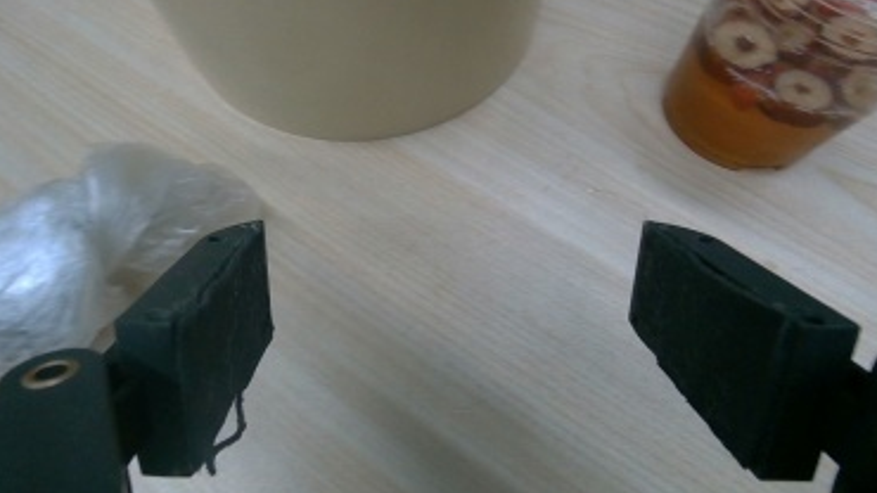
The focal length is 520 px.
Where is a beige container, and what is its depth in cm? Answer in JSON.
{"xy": [351, 31], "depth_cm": 12.7}
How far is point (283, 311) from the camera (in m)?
0.143
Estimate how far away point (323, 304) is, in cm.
14.3
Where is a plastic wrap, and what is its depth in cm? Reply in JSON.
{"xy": [27, 269], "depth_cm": 10.3}
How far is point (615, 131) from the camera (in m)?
0.168
